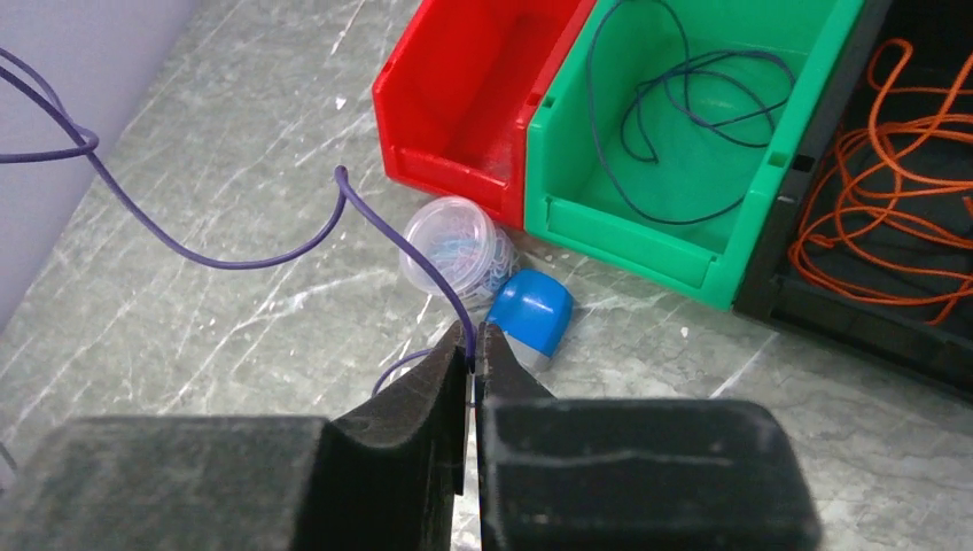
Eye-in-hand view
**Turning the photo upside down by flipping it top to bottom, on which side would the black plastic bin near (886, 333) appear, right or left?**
right

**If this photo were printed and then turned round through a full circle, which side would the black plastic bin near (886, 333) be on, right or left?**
right

